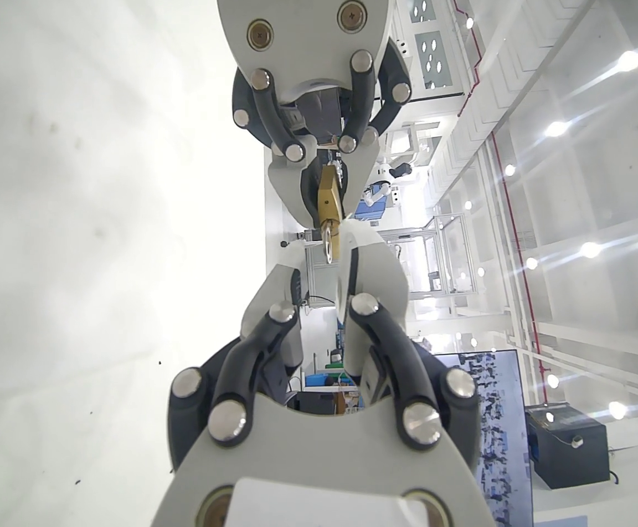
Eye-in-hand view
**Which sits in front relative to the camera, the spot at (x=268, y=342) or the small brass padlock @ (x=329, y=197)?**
spot at (x=268, y=342)

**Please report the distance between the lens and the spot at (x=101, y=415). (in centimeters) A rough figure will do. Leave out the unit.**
19

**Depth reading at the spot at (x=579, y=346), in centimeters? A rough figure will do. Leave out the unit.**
335

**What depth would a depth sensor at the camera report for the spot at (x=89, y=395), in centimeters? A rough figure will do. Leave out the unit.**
18

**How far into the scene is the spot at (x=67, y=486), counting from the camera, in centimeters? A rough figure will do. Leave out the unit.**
16

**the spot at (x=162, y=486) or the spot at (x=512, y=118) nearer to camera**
spot at (x=162, y=486)

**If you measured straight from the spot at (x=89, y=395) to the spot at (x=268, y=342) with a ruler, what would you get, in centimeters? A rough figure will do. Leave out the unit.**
19

